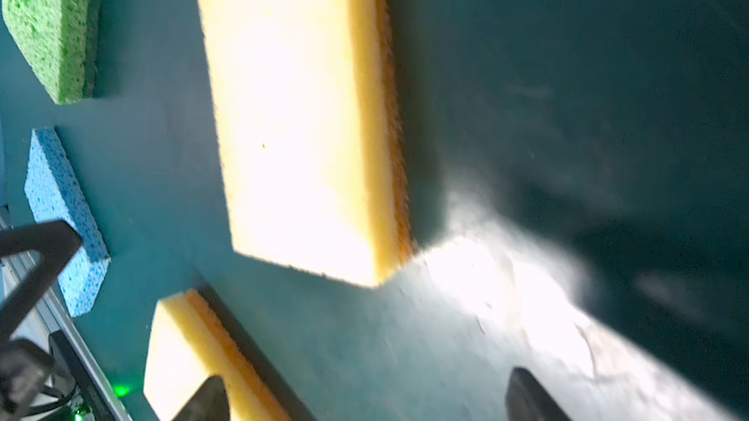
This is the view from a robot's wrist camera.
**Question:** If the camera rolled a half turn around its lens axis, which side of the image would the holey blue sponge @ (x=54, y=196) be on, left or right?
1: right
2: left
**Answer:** 1

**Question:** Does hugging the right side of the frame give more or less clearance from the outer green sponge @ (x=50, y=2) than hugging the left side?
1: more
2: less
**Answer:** 1

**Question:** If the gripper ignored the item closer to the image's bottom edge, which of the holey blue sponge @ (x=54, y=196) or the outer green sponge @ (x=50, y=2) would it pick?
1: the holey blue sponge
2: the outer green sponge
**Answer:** 2

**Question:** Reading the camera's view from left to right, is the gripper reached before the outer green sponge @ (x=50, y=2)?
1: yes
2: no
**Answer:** 2

